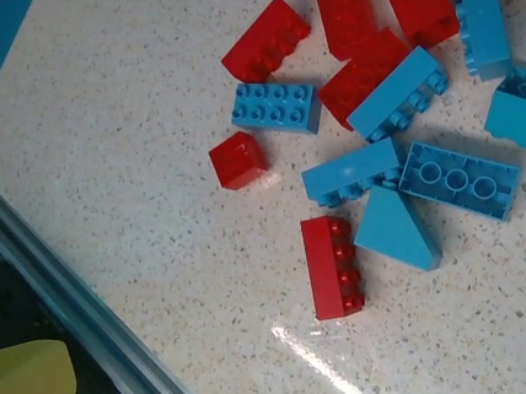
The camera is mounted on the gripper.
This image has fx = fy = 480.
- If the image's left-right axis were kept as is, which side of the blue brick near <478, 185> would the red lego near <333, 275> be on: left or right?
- left
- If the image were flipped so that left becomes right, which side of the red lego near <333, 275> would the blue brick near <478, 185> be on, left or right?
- left
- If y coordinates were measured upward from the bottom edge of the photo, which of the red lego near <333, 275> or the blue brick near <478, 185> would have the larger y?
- the blue brick
